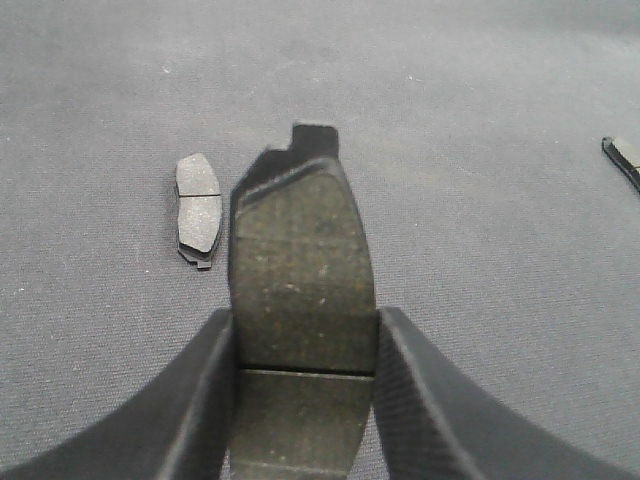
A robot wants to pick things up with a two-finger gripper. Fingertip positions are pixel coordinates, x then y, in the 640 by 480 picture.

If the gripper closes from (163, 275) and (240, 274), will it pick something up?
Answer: No

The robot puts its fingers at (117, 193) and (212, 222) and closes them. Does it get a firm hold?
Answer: No

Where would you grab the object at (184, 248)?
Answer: [[163, 210], [233, 210]]

